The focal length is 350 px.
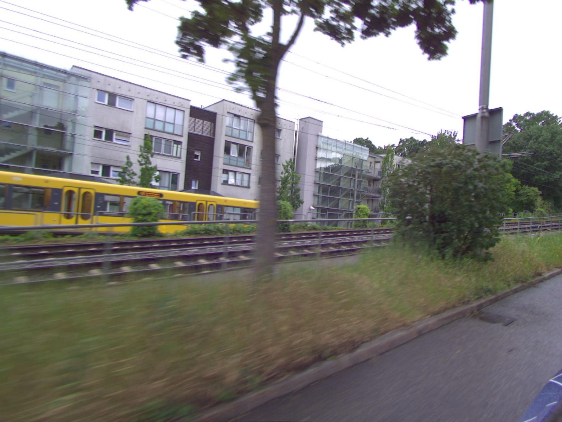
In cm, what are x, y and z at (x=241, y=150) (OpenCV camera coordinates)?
(-429, -635, 3789)

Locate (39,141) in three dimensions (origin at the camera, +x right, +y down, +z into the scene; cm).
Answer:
(-1843, -511, 2651)

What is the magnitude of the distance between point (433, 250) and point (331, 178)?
3755 cm

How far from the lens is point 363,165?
46714mm

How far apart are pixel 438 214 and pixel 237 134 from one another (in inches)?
1172

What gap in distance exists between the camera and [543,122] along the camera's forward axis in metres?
75.0

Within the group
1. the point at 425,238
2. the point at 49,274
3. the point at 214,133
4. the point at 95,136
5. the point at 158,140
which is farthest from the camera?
the point at 214,133

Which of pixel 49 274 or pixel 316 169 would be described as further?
pixel 316 169

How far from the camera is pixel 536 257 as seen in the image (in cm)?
787

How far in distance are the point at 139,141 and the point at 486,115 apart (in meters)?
26.5

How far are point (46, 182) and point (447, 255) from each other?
58.9ft

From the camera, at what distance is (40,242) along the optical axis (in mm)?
11150

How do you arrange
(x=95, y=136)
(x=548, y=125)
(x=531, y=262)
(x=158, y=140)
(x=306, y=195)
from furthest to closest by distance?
(x=548, y=125) > (x=306, y=195) > (x=158, y=140) > (x=95, y=136) > (x=531, y=262)

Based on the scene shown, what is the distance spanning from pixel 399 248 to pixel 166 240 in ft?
29.0

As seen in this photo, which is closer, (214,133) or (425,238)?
(425,238)

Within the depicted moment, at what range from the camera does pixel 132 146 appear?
2824 cm

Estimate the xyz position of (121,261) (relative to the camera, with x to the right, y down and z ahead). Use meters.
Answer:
(-3.75, 1.15, 8.22)

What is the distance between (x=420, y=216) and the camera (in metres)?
6.84

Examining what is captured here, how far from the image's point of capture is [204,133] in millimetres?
36038

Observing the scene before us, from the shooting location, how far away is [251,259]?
348 inches

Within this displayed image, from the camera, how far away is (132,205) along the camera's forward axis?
13397 mm

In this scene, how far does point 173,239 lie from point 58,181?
8658 millimetres

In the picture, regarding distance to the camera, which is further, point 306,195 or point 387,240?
point 306,195
